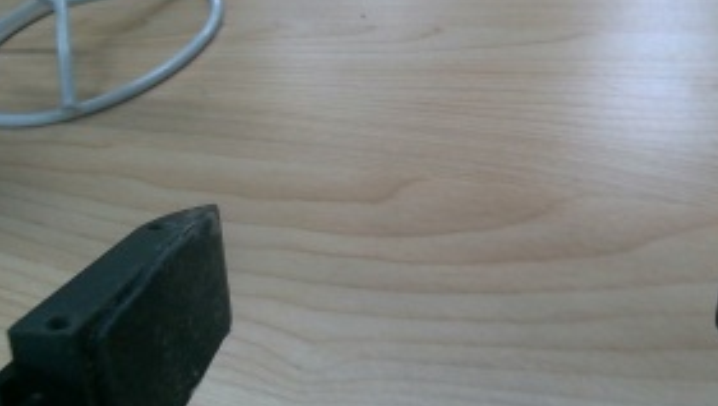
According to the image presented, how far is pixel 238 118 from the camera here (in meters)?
0.24

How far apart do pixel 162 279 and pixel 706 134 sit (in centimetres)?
17.9

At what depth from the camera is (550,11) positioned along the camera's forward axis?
24.6 cm

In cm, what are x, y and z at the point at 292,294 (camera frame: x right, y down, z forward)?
(-2.0, 2.8, 17.4)

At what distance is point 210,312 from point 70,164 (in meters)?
0.18

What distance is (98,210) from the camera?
22.0 centimetres

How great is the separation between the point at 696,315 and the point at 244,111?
18.7cm

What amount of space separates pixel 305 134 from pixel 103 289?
15.7 centimetres

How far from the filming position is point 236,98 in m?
0.25

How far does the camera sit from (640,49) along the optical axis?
0.21m

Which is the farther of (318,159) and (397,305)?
(318,159)

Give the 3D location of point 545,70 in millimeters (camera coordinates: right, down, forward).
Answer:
(76, -54, 219)

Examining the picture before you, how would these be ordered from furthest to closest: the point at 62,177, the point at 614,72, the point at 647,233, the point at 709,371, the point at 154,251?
the point at 62,177 → the point at 614,72 → the point at 647,233 → the point at 709,371 → the point at 154,251

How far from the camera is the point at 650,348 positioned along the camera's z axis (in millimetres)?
136

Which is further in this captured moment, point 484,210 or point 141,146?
point 141,146

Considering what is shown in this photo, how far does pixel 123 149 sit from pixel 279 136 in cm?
6.7

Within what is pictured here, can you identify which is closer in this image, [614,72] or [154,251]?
[154,251]

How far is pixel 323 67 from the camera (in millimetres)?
253

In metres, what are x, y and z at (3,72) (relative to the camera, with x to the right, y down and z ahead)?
(-0.181, -0.067, 0.310)

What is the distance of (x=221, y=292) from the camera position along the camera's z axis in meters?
0.10

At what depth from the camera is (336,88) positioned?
0.790 ft

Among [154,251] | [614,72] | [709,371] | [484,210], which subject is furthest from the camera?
[614,72]

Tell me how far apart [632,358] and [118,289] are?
121 millimetres
